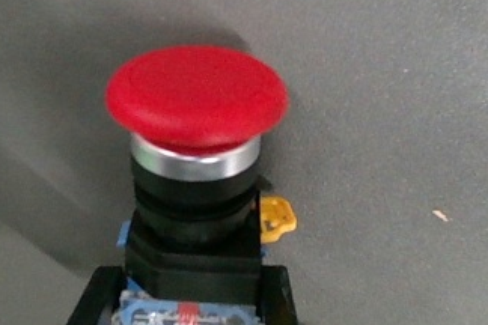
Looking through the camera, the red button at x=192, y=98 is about 11.5 cm away.
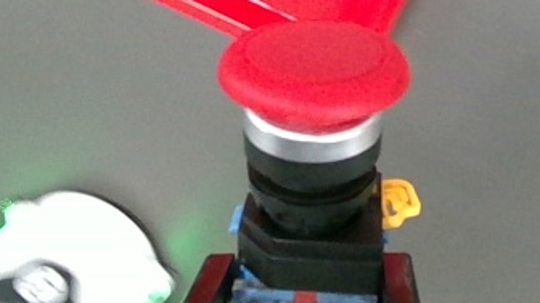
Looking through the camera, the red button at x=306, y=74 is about 11.4 cm away.
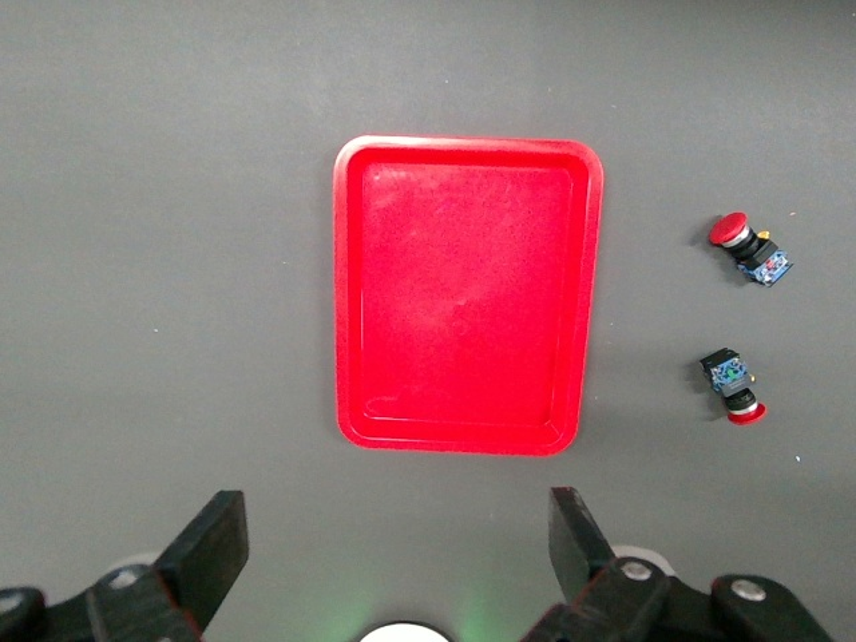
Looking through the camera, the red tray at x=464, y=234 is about 54.5 cm away.
